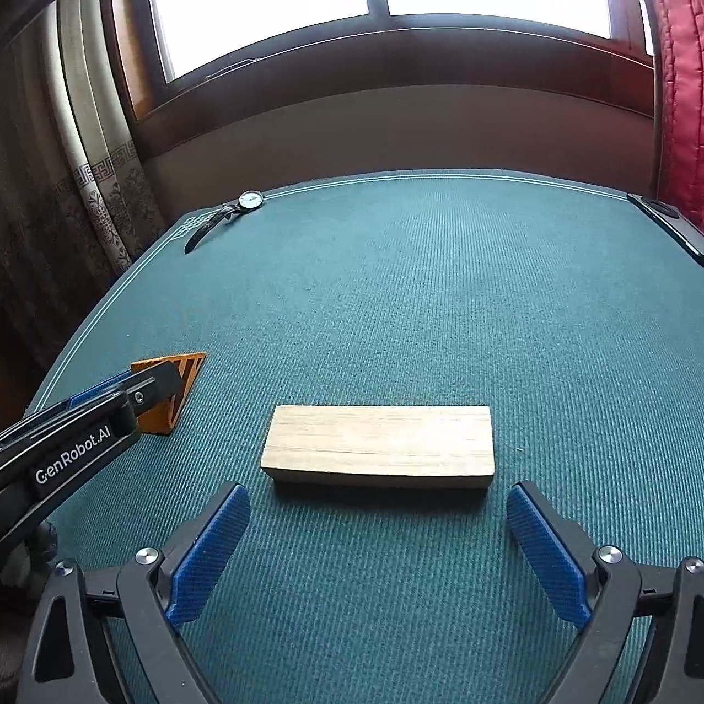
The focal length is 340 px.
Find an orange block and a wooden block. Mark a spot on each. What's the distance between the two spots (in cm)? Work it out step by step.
Orange block: at (159, 422), depth: about 15.9 cm
Wooden block: at (388, 446), depth: about 12.4 cm
Difference across the image: about 12.6 cm
Depth difference = 15.9 - 12.4 = 3.5 cm
Total distance = sqrt(difference across the image^2 + depth difference^2) = sqrt(12.6^2 + 3.5^2) = 13.1 cm
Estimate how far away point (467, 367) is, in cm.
16.1
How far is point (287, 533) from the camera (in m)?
0.123
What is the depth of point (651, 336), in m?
0.159
